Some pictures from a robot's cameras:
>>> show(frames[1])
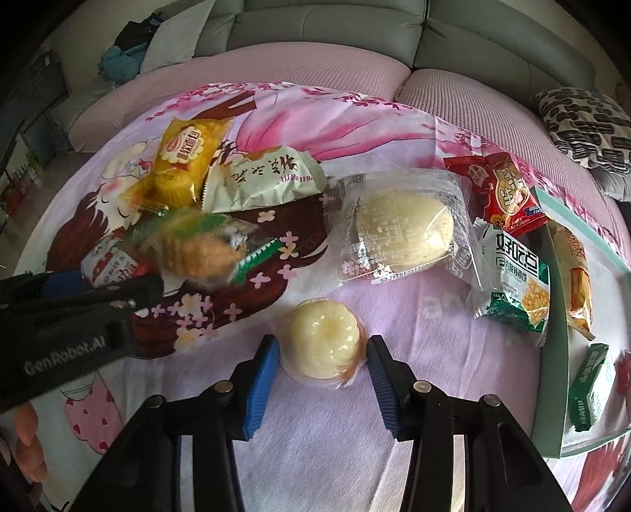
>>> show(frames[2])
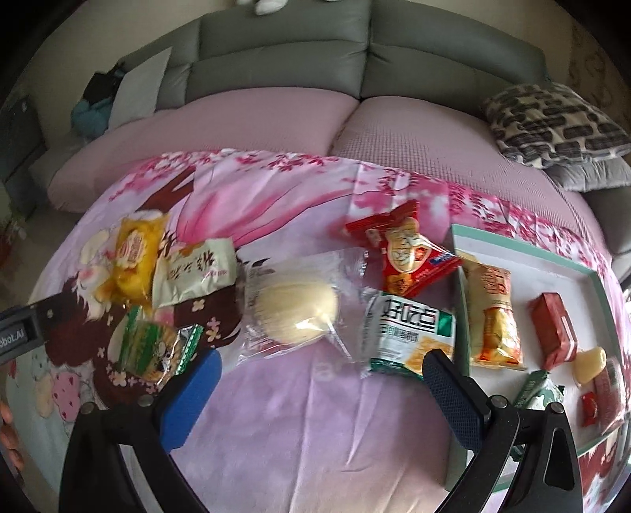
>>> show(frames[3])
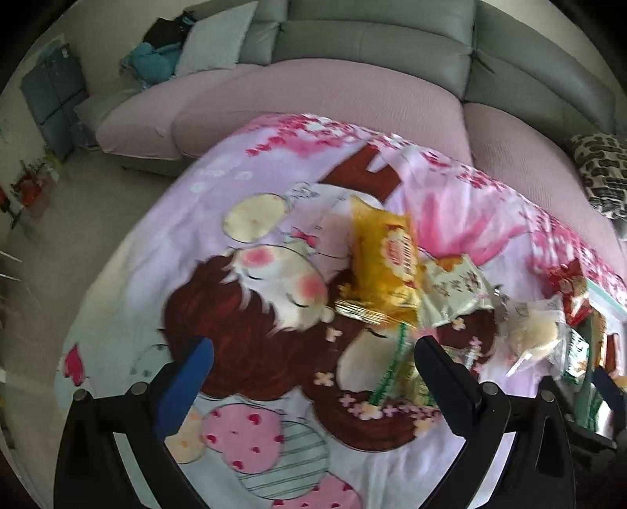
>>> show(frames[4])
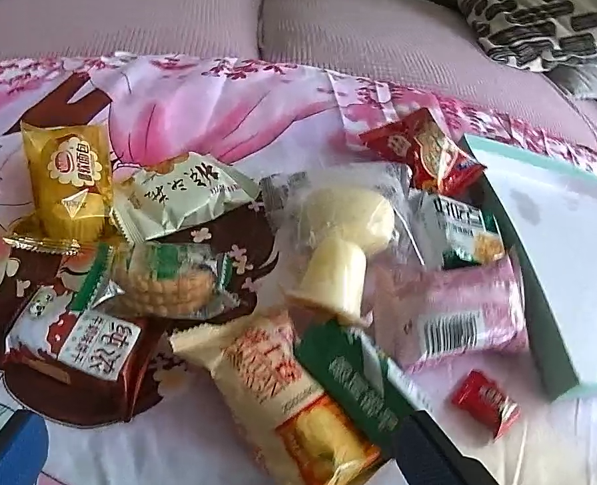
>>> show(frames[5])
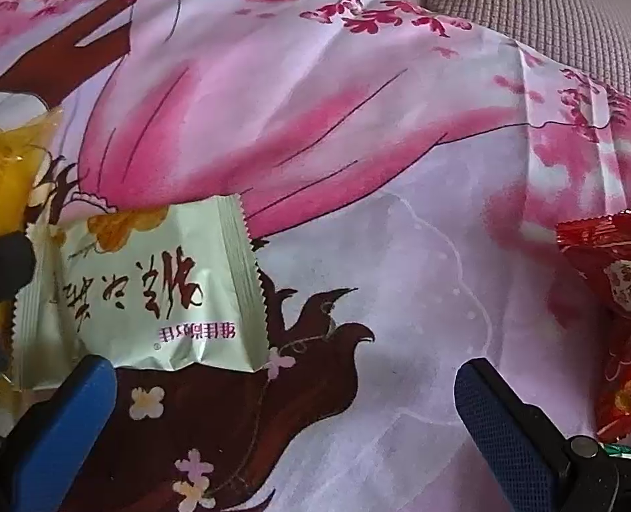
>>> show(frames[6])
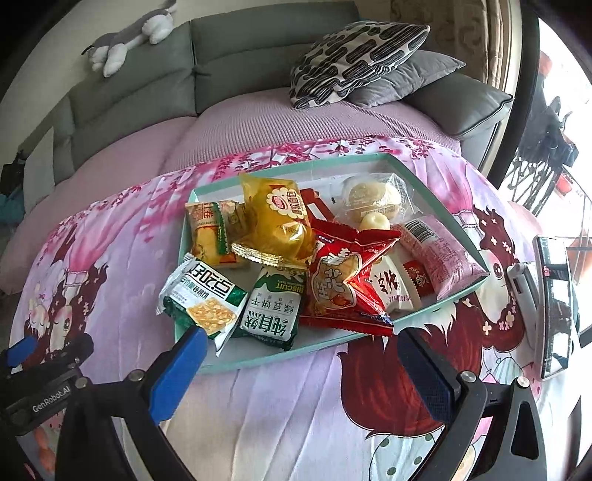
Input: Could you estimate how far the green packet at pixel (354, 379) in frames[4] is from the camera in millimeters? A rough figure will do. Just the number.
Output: 166
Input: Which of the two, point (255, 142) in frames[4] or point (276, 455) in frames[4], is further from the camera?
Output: point (255, 142) in frames[4]
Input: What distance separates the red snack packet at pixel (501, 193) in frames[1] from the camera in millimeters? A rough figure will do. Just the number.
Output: 128
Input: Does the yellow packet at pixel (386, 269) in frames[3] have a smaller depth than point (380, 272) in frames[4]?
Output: Yes.
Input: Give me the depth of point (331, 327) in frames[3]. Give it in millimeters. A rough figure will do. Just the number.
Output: 187
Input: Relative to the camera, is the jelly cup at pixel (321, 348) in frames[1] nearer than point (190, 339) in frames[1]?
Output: Yes.
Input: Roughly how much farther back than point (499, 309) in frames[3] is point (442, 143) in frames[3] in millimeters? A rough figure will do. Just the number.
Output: 176
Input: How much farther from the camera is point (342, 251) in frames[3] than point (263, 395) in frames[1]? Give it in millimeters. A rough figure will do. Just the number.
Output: 126
